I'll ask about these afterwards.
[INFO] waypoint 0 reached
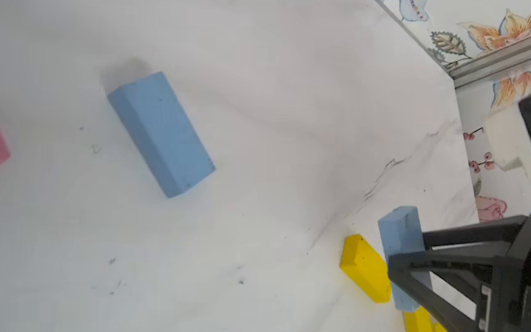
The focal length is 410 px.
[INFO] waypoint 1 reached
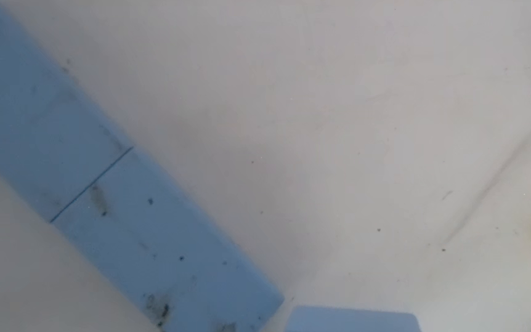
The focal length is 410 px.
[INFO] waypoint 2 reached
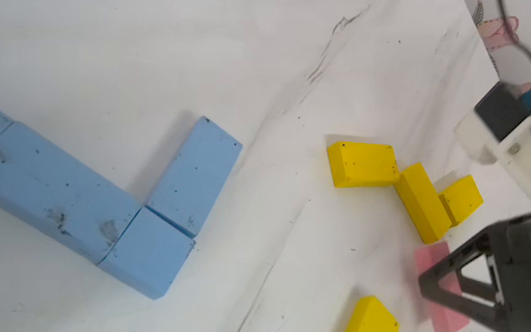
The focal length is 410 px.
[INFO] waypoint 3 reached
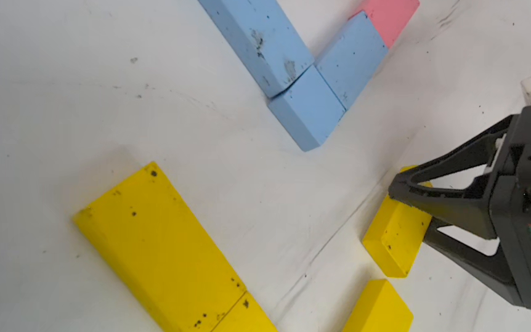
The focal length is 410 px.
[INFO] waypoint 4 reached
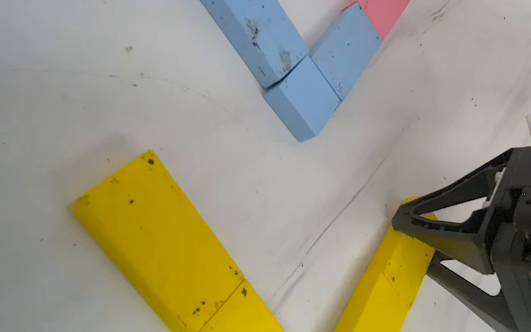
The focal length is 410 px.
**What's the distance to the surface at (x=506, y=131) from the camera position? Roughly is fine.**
Approx. 36 centimetres

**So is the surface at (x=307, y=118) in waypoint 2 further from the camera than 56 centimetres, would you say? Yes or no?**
No

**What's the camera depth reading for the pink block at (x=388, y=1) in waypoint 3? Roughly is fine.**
Approx. 26 centimetres

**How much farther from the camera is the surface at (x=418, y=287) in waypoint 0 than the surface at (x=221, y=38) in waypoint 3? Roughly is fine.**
3 centimetres

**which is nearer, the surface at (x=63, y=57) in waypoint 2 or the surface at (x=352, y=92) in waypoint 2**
The surface at (x=63, y=57) in waypoint 2

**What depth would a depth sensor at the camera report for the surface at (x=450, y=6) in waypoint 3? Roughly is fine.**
Approx. 33 centimetres

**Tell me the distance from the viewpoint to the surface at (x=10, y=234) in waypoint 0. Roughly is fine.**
Approx. 19 centimetres

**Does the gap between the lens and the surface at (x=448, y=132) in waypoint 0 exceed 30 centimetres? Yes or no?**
Yes

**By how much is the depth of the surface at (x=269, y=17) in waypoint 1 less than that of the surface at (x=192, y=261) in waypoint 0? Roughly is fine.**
10 centimetres

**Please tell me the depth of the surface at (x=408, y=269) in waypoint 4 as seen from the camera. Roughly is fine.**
Approx. 23 centimetres

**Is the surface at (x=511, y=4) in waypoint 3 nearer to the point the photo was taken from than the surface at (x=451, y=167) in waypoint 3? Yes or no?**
No

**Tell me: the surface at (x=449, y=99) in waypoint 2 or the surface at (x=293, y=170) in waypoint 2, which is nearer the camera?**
The surface at (x=293, y=170) in waypoint 2

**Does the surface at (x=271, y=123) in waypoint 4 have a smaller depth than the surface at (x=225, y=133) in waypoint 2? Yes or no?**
Yes

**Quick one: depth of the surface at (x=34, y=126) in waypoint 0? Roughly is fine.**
Approx. 21 centimetres

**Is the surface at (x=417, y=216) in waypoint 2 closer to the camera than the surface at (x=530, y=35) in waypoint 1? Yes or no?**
No

